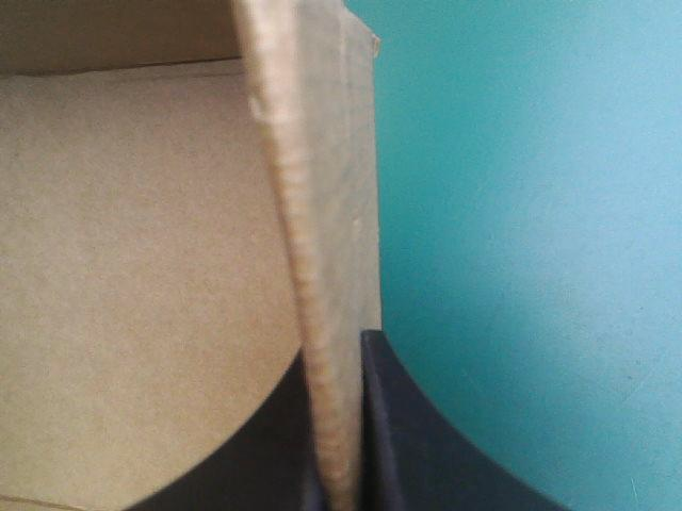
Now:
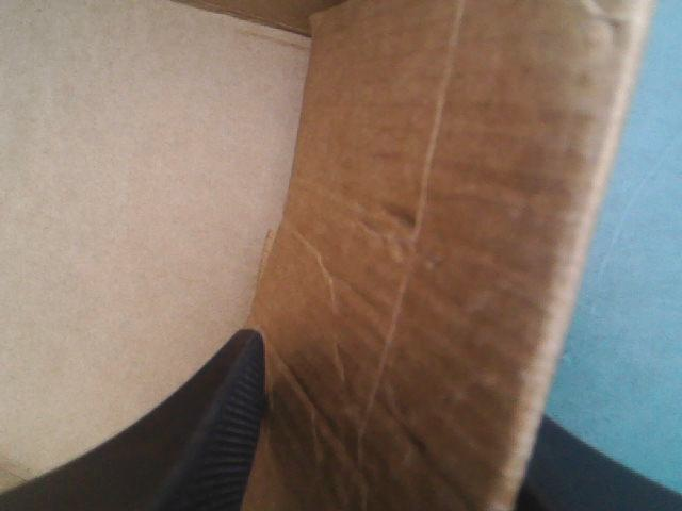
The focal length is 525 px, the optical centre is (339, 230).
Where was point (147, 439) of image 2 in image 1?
on the gripper
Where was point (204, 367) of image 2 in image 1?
on the gripper
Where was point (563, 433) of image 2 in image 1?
on the gripper
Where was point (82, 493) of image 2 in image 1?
on the gripper
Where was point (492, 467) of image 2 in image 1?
on the gripper
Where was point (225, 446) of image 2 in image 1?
on the gripper
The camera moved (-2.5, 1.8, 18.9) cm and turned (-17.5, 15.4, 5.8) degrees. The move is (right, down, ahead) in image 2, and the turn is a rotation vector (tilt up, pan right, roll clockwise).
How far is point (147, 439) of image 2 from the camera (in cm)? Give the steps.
Match in image 1: it moves with the camera, so can't triangulate
Estimated depth: about 7.5 cm
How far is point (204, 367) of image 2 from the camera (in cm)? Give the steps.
Match in image 1: it moves with the camera, so can't triangulate
Estimated depth: about 9.8 cm
